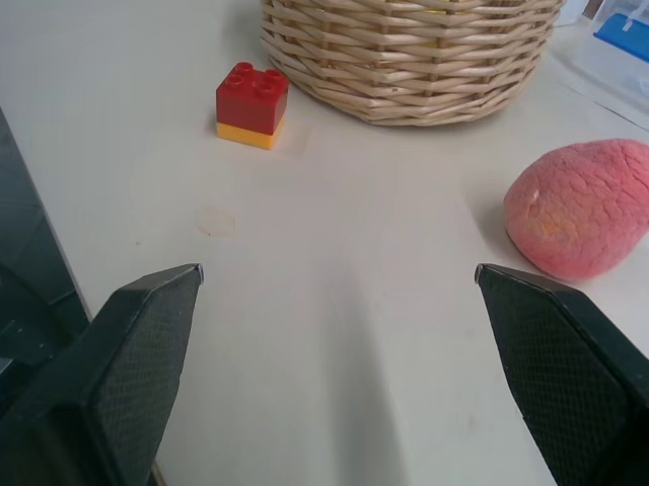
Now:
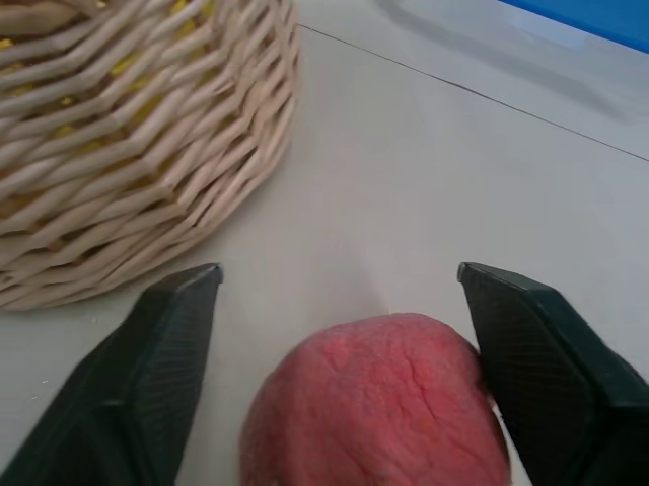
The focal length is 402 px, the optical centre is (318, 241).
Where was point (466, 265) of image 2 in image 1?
on the gripper
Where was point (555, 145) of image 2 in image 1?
out of view
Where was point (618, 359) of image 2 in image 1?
on the gripper
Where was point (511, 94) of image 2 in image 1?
out of view
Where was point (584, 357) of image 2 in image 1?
on the gripper
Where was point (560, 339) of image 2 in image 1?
on the gripper
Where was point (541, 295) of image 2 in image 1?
on the gripper
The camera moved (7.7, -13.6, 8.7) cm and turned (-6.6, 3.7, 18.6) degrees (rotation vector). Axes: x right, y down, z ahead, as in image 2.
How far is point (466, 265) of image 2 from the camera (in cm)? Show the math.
Same point in image 1: it moves with the camera, so can't triangulate
Depth ≈ 9.6 cm
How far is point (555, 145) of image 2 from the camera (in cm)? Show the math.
Same point in image 1: out of view, so can't triangulate
Depth ≈ 19.6 cm
